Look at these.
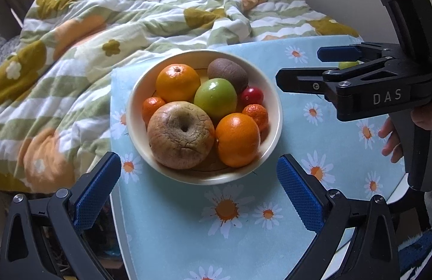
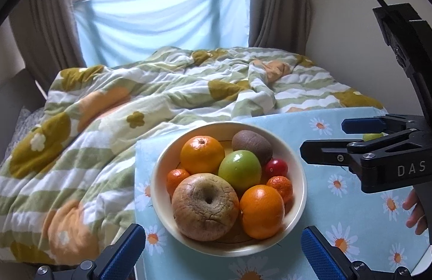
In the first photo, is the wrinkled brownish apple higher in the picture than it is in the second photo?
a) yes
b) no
a)
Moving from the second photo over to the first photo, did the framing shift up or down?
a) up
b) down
b)
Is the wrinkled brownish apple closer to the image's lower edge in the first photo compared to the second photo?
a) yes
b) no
b)
